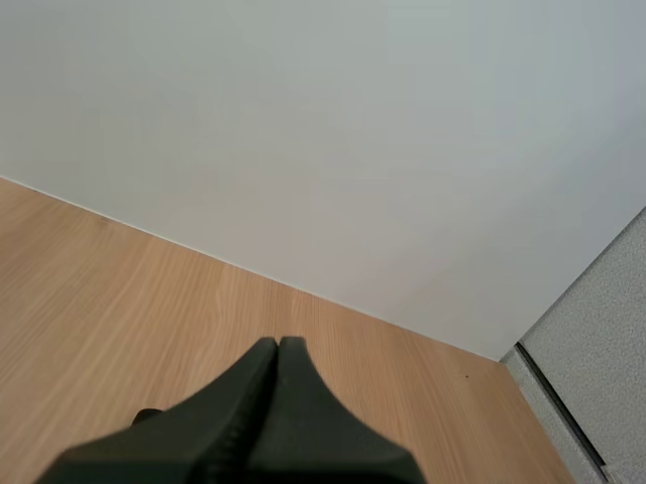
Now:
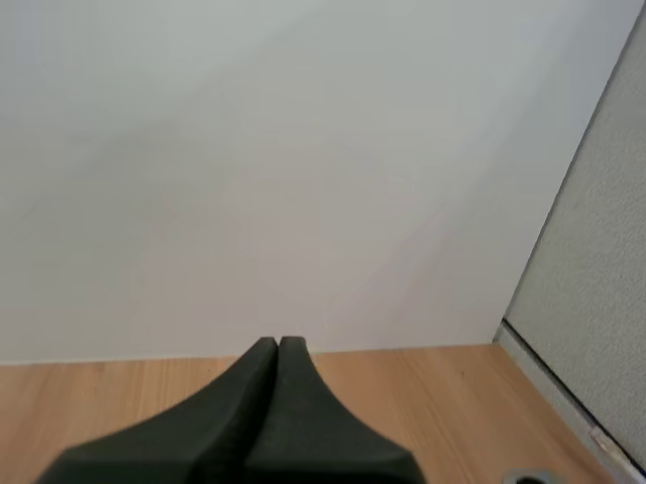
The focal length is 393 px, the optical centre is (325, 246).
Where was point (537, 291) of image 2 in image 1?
[571, 317]
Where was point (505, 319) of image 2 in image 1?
[519, 343]
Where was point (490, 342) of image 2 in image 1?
[496, 360]
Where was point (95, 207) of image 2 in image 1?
[181, 32]
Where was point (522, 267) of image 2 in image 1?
[562, 289]
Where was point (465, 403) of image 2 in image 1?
[466, 404]
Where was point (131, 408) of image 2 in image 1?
[125, 270]
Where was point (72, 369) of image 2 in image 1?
[73, 212]
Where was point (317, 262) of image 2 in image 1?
[373, 196]
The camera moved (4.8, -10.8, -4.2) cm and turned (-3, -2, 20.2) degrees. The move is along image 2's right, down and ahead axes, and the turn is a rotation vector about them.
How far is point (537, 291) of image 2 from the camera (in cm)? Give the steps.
Same point in image 1: (571, 317)
Lens distortion: small
Without the rotation = (571, 317) rotated by (3, 2, -20.2) degrees = (596, 204)
Parallax in y = 204 - 291 = -87 px
Pixels from centre = 204 - 246 = -42 px
Depth = (focal length · move down - pixels from centre · move ahead) / parallax = (393 · (-10.8) - (-42) · (-4.2)) / (-87) = (-4244.4 - 176.4) / (-87) = -4420.8 / (-87) = 50.8 cm
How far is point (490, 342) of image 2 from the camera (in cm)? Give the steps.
Same point in image 1: (496, 360)
Lens distortion: small
Without the rotation = (496, 360) rotated by (3, 2, -20.2) degrees = (536, 272)
Parallax in y = 272 - 342 = -70 px
Pixels from centre = 272 - 246 = 26 px
Depth = (focal length · move down - pixels from centre · move ahead) / parallax = (393 · (-10.8) - 26 · (-4.2)) / (-70) = (-4244.4 - (-109.2)) / (-70) = -4135.2 / (-70) = 59.1 cm
